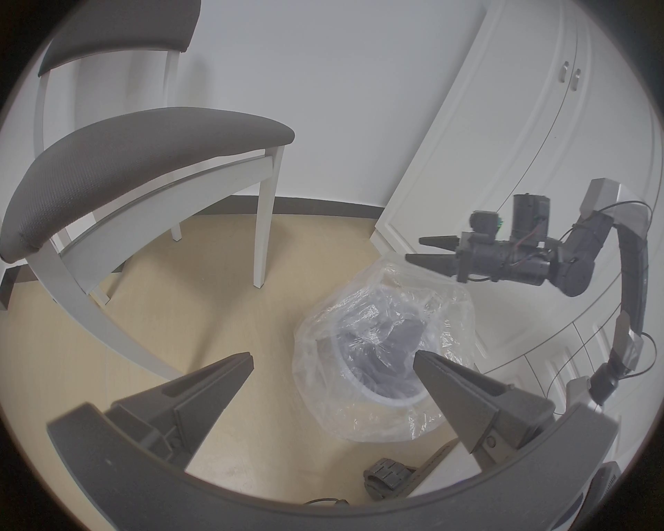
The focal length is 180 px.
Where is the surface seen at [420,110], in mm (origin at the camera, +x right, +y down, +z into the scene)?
(442, -774, 656)

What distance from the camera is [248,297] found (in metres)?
0.497

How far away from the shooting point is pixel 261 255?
44.2 centimetres

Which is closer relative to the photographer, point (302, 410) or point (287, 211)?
point (302, 410)

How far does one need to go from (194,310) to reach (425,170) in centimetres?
91.5

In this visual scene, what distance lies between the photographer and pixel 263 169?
0.869ft

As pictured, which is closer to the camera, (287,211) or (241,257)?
(241,257)

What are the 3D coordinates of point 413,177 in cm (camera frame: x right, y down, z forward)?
(33.8, -36.5, 65.5)

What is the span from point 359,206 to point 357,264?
16.39 inches

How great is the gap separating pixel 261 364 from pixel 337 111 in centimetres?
89.1

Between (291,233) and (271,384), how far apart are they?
0.587 meters

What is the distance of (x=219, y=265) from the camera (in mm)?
532

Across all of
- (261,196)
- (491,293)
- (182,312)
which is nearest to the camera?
(261,196)

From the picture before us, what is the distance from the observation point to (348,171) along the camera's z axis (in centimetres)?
81.2

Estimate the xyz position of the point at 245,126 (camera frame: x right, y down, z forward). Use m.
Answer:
(-0.107, -0.173, 0.172)

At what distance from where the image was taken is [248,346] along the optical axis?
1.332ft

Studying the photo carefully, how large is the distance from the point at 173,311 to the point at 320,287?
463 millimetres

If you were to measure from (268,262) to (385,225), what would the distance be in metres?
0.552

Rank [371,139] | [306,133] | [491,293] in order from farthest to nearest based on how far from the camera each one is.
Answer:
[371,139]
[306,133]
[491,293]

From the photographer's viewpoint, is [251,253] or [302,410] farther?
[251,253]

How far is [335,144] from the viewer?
0.678 metres

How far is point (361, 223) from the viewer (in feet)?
3.440

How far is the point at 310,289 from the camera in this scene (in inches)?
23.48
